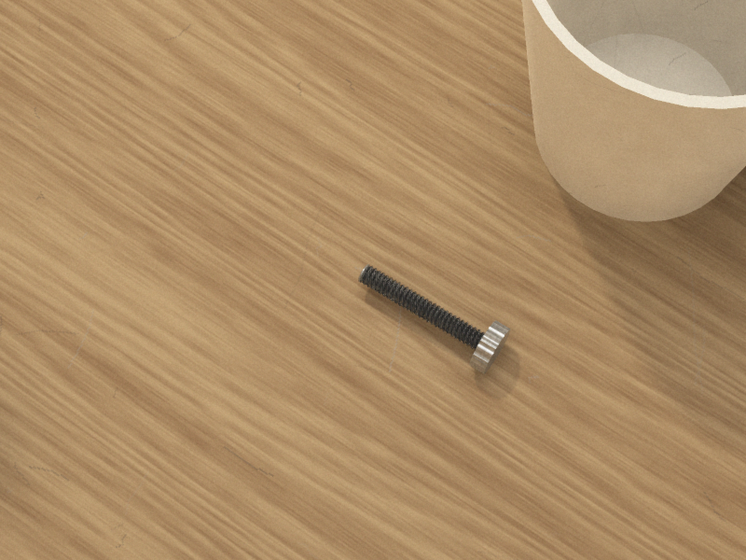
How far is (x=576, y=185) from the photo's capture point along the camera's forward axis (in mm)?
437

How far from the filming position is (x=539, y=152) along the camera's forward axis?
1.489 feet

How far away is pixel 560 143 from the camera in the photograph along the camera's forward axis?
16.44 inches

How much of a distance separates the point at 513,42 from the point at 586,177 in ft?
0.20

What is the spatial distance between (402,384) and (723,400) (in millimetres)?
88

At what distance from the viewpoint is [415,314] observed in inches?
16.88

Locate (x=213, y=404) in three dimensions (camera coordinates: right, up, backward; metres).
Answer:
(-0.044, -0.034, -0.427)

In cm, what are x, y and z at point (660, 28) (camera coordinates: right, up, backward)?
(8.5, 7.4, -46.0)

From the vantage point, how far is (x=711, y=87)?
0.46m

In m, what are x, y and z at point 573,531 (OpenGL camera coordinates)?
(0.053, -0.067, -0.415)

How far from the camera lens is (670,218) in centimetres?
44.6

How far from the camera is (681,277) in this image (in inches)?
17.32

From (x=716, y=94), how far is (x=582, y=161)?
0.212 feet

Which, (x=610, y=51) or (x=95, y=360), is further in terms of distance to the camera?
(x=610, y=51)

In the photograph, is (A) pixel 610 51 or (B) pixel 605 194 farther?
(A) pixel 610 51

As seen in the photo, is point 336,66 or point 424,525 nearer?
point 424,525

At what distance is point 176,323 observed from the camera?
1.429ft

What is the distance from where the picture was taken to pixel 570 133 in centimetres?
40.4

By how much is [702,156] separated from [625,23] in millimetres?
86

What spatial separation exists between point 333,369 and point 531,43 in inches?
4.20

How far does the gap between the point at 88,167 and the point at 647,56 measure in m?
0.17
